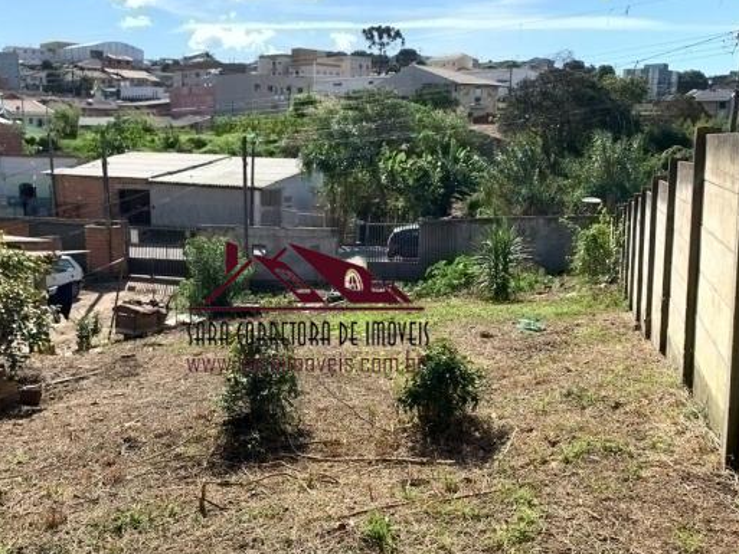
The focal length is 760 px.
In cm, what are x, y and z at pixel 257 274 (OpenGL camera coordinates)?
(-287, 7, -1911)

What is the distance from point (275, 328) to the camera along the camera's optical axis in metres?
6.04

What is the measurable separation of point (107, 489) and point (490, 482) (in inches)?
96.0

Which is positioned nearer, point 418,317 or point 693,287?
point 693,287

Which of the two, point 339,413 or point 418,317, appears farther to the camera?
point 418,317

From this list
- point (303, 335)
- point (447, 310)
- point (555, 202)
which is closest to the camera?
point (303, 335)

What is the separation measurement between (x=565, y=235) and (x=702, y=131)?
13.2 meters

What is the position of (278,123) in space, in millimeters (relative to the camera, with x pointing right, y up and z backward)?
(-5232, 8815, -43451)

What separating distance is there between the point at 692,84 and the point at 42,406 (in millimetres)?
77609

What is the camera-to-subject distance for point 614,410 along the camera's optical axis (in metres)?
5.47

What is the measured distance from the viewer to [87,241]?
2162 centimetres

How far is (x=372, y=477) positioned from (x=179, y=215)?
2384 centimetres

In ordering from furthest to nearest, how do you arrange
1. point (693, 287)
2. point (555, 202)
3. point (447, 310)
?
point (555, 202) > point (447, 310) > point (693, 287)

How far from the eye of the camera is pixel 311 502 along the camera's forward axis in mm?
4352

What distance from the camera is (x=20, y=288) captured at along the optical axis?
335 inches

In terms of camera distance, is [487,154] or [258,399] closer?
[258,399]

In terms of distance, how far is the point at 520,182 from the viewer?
2338 cm

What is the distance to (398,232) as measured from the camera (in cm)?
1980

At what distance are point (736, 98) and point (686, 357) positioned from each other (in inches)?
534

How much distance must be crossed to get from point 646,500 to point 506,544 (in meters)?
0.83

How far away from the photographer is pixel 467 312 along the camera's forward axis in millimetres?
11393

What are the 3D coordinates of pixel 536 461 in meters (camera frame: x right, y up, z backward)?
(1.03, -1.14, -4.73)

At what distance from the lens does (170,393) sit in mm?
7152
